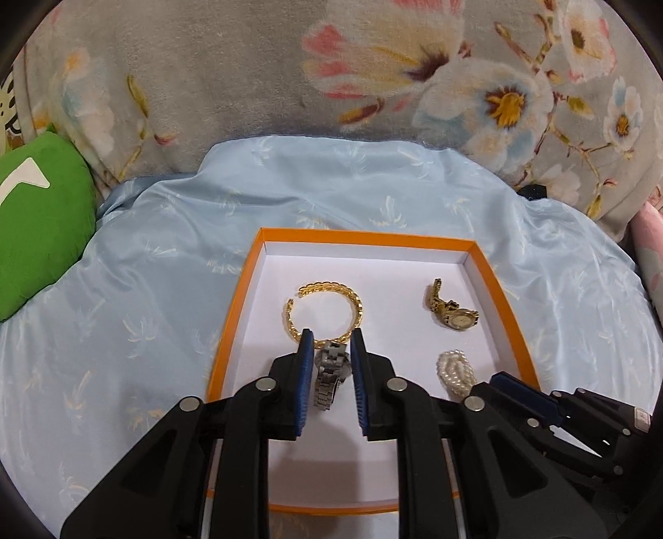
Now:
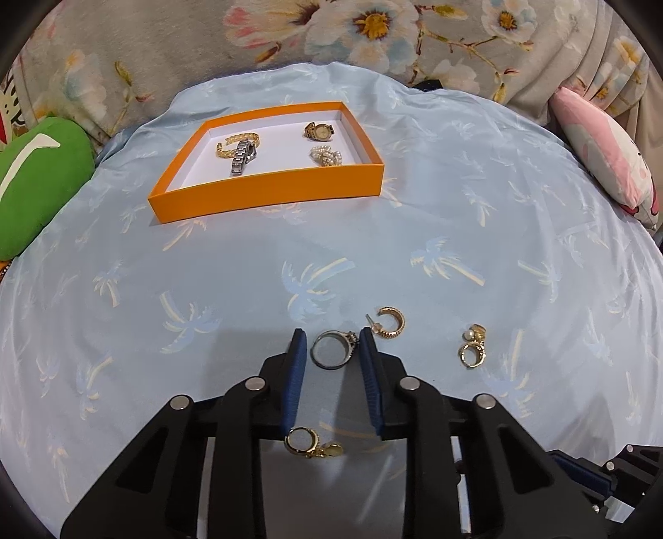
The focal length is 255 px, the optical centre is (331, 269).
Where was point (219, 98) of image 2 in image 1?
[280, 175]
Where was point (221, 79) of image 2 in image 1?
[284, 138]
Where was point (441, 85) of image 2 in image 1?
[546, 193]
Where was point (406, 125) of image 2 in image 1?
[542, 295]
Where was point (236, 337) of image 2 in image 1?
out of view
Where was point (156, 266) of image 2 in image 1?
out of view
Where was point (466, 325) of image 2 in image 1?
out of view
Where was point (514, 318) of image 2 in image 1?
out of view
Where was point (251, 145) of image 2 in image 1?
hidden
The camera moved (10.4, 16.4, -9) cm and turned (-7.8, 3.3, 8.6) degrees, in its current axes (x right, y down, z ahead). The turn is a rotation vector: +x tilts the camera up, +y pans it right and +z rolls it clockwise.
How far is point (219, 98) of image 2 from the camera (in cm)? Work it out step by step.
Match in image 1: (280, 175)
Lens distortion: too large to triangulate
Depth by eye: about 33.0 cm
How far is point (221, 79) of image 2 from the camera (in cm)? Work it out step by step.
Match in image 1: (284, 138)
Lens distortion: too large to triangulate
Depth by eye: about 32.7 cm
